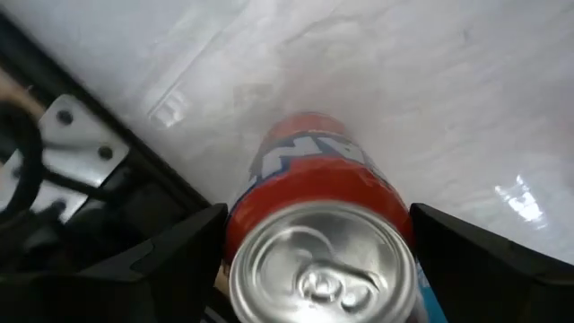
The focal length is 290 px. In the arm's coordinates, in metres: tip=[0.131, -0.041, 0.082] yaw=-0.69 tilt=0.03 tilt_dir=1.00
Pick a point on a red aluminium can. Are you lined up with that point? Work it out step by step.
Red aluminium can: at (350, 180)
Where the gripper would land: (316, 215)
Gap right in the image: about 0.007 m
Gap up in the image: about 0.023 m
Image right, in the arm's axes = (cos(yaw), sin(yaw)) = (cos(-0.69), sin(-0.69)) = (0.771, -0.637)
Image up, in the arm's axes = (-sin(yaw), cos(yaw)) = (0.637, 0.771)
Move = gap right * image right + gap up * image up = 0.007 * (0.771, -0.637) + 0.023 * (0.637, 0.771) = (0.020, 0.013) m
Target = tip + move = (0.131, -0.041) + (0.020, 0.013) = (0.151, -0.028) m
Distance to move = sqrt(0.020^2 + 0.013^2) = 0.024 m
Lined up (within 0.02 m)? 0.024 >= 0.02, so no
